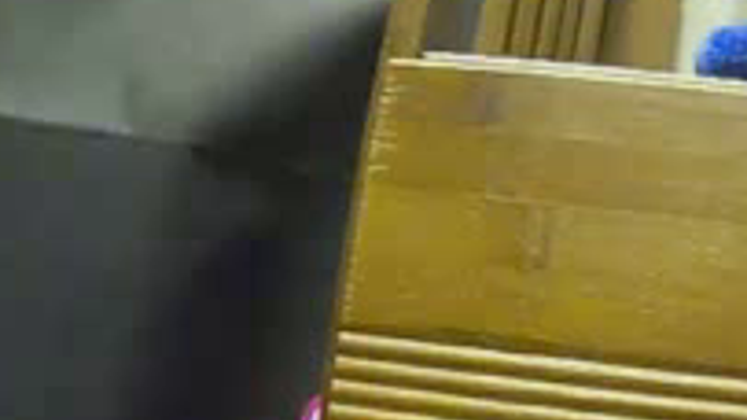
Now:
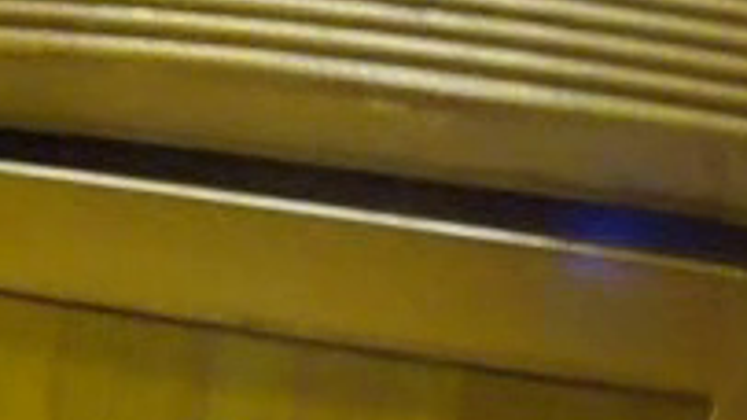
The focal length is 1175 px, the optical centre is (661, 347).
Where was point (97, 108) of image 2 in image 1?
out of view
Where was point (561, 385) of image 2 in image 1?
out of view
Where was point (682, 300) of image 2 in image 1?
out of view
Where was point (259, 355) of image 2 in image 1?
out of view
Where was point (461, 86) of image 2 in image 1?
out of view
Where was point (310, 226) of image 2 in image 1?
out of view
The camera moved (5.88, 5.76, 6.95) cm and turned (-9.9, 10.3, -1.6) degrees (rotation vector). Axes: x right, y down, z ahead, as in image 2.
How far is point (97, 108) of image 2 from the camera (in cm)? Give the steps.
In image 1: out of view, so can't triangulate
Estimated depth ≈ 23.0 cm
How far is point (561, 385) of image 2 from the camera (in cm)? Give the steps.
In image 1: out of view, so can't triangulate
Estimated depth ≈ 25.1 cm
